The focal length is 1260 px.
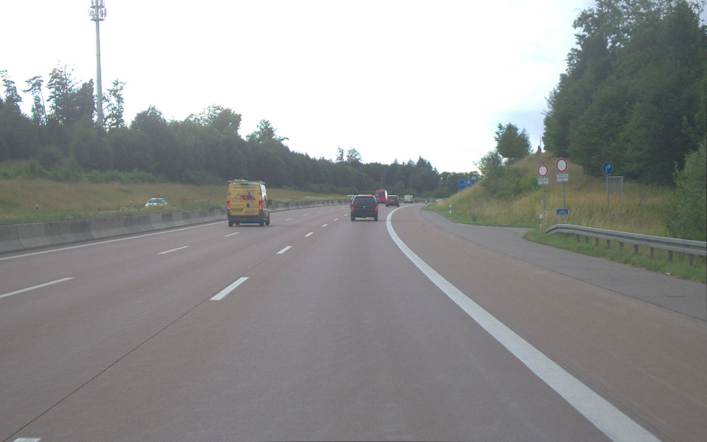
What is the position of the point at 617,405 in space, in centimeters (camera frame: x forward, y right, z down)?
(966, 204, 144)

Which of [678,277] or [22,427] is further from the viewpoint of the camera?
[678,277]

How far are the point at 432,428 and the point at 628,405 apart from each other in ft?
6.05

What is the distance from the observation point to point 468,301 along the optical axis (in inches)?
765

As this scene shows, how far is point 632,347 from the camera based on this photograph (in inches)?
534

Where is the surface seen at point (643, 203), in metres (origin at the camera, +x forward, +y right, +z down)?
(73.96, 17.13, -0.74)

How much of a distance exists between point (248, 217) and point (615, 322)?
179 ft

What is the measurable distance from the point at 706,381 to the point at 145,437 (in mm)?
5185

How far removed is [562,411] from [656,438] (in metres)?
1.20

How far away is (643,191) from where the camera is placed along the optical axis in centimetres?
7846

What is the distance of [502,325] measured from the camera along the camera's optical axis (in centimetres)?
1596

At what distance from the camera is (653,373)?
11483 mm

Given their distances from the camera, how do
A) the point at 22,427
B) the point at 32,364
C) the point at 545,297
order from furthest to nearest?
the point at 545,297 > the point at 32,364 > the point at 22,427

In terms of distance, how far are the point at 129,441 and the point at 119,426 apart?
585 millimetres

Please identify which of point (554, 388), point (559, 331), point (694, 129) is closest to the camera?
point (554, 388)

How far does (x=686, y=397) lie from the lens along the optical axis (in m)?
10.1

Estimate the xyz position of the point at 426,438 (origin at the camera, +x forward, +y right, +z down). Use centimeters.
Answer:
(838, 50, 146)

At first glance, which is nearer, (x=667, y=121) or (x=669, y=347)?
(x=669, y=347)

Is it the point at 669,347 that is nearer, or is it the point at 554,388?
the point at 554,388

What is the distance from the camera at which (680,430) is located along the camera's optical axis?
858 cm

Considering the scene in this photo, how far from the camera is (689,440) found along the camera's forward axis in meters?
8.16

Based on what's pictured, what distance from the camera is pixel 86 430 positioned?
8.45 meters

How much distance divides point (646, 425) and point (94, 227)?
1643 inches
